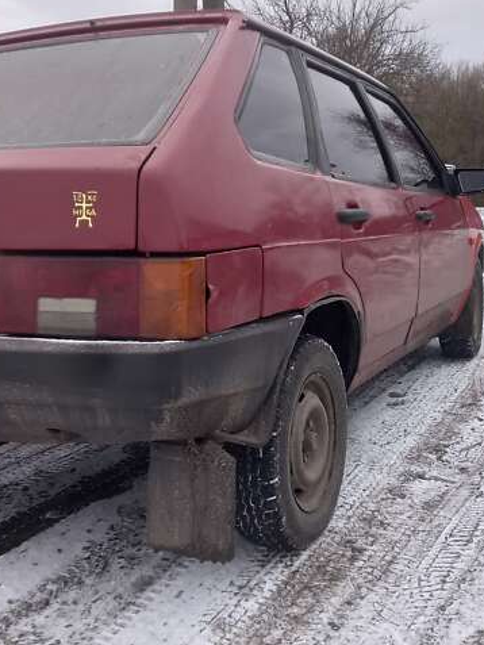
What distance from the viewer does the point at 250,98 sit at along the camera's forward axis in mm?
2170

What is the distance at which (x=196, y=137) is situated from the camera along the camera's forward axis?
1830 millimetres

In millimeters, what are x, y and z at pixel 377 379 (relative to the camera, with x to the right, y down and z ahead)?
(881, 367, 4575)

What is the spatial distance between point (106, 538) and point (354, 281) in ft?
4.20

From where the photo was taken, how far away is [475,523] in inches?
99.3

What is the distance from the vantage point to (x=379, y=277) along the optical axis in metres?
2.93

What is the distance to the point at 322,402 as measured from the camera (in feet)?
8.25

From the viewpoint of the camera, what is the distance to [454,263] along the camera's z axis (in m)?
4.28

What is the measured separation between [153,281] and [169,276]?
40mm

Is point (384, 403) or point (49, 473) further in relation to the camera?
point (384, 403)

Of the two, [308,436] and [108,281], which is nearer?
[108,281]

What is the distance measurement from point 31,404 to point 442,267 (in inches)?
110

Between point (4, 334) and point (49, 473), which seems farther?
point (49, 473)

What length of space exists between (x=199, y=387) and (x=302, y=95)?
1332mm

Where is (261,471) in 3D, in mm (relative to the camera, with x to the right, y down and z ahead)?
(61, 454, 2171)

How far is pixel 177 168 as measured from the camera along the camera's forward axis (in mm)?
1732

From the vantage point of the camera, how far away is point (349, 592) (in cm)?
215

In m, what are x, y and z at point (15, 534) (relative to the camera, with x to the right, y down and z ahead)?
(-0.77, 0.73, 2.48)

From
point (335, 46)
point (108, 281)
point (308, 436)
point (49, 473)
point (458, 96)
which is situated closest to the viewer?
point (108, 281)

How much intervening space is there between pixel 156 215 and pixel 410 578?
138 centimetres

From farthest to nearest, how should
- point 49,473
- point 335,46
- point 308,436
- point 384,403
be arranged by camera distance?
1. point 335,46
2. point 384,403
3. point 49,473
4. point 308,436

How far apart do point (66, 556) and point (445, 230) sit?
8.98 ft

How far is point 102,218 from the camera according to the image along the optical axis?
1701mm
